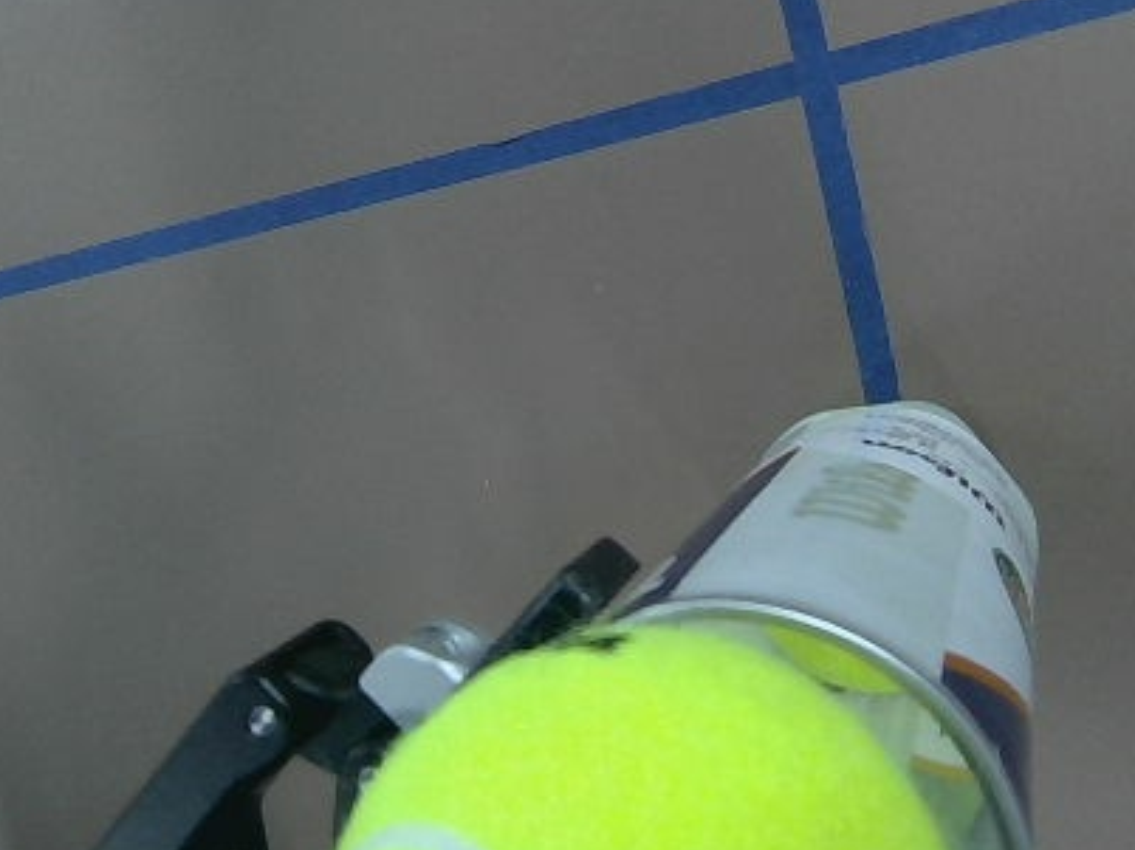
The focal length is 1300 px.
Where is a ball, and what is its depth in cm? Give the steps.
Pixel: (645, 814)
Edge pixels: (354, 811), (927, 811)
Span in pixels = 927 - 354 = 573 px
Physical span ≈ 5.5 cm
Distance = focal length · physical span / span in pixels = 1300 · 5.5 / 573 = 12.5 cm
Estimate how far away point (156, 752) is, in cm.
46.9
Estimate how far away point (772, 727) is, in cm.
12.3
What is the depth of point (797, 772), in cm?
11.9
